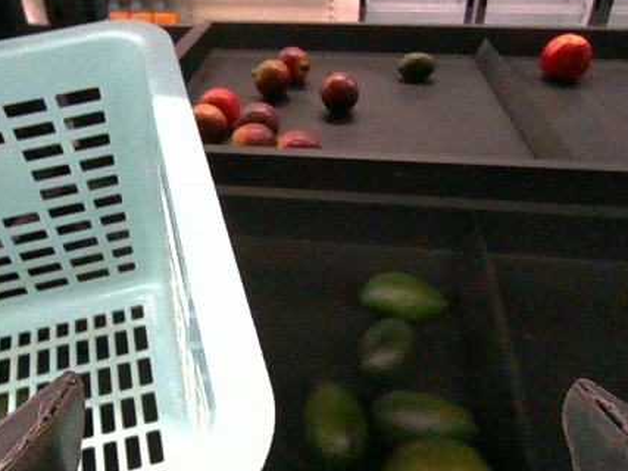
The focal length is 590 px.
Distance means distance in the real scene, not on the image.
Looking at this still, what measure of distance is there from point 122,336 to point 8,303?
8.8 cm

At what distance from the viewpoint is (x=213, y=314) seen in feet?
0.67

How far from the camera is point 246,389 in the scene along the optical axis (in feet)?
0.61

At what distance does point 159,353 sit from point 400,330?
311mm

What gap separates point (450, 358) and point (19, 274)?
0.45 meters

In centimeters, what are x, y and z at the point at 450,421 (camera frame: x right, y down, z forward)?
(12.3, 16.9, 53.0)

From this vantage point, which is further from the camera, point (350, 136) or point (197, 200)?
point (350, 136)

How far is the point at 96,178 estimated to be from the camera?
1.227ft

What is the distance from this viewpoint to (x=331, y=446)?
0.49m

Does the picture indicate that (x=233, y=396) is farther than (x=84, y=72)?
No

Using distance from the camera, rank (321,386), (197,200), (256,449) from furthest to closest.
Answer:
(321,386), (197,200), (256,449)

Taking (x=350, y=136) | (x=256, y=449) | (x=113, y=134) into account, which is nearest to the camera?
(x=256, y=449)

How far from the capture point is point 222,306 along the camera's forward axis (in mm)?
207

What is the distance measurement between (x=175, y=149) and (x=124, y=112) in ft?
0.34

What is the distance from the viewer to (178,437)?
36.4cm

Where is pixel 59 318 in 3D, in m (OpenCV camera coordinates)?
(-0.188, 0.061, 0.418)

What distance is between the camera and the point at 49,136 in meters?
0.34

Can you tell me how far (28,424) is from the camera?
79 millimetres

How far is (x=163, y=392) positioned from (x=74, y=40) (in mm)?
223

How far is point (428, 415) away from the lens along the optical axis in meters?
0.53

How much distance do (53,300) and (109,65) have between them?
18.6cm

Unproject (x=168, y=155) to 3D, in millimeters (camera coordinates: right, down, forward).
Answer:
(-66, -36, 263)

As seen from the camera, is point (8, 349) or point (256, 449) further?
point (8, 349)
